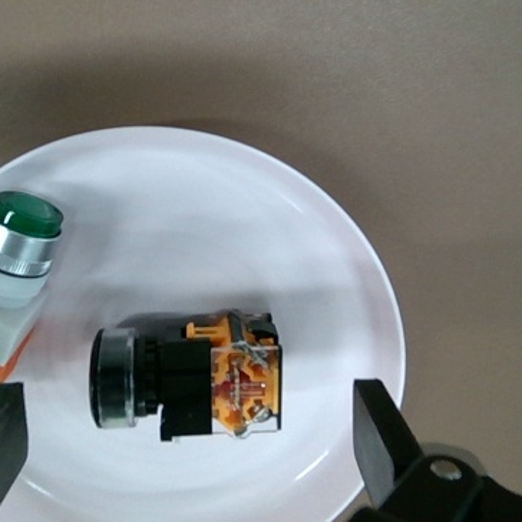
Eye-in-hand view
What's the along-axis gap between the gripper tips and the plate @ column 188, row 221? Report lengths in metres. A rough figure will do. About 0.05 m
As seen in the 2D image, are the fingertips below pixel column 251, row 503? No
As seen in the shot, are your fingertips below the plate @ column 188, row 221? Yes
